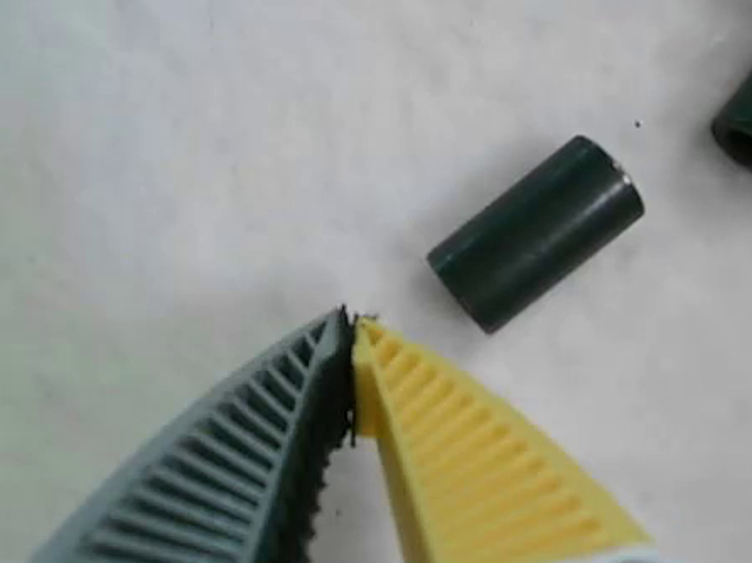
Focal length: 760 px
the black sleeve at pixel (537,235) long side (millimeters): 38
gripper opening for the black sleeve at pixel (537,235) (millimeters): 19
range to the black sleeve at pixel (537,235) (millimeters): 138
